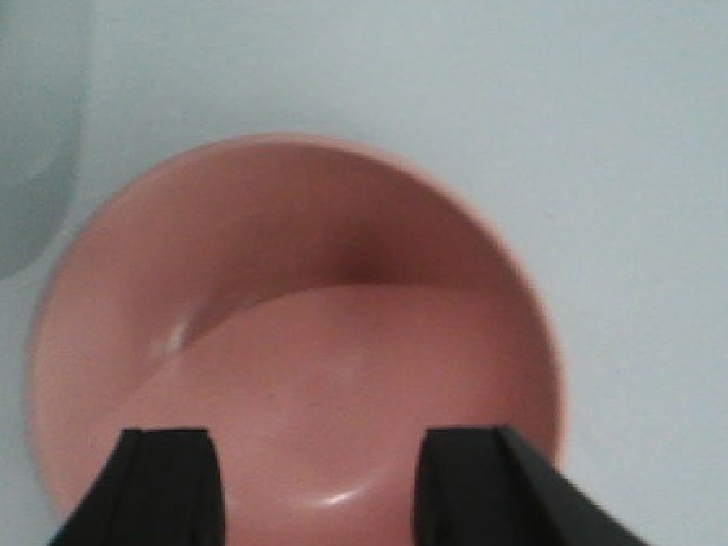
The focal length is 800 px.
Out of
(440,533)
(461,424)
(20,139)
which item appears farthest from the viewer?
(20,139)

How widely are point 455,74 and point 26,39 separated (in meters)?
0.140

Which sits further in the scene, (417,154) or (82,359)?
(417,154)

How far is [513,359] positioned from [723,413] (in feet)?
0.311

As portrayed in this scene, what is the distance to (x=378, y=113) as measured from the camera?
0.855 feet

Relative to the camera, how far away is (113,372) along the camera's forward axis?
0.228m

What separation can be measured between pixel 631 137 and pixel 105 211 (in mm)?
167

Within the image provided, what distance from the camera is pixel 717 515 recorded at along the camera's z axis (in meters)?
0.265

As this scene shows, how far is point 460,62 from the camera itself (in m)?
0.263

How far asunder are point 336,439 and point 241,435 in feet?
0.096

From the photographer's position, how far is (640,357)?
0.869ft

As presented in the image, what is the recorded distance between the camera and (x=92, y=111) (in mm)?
258

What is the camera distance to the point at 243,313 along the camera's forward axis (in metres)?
0.246

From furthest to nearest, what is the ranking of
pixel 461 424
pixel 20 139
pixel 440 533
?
pixel 20 139 → pixel 461 424 → pixel 440 533

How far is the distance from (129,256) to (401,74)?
0.347 ft

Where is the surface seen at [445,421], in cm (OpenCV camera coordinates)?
(2.3, 4.3, 23.6)

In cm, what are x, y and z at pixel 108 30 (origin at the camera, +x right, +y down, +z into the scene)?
(-8.4, -8.0, 25.9)

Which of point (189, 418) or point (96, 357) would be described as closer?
point (96, 357)

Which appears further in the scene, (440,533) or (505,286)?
(505,286)

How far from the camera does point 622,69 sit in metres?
0.267

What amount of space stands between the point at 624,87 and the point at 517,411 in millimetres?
119

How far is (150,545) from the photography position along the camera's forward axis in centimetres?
8.2

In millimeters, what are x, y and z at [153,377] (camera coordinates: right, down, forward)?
(-64, 32, 240)
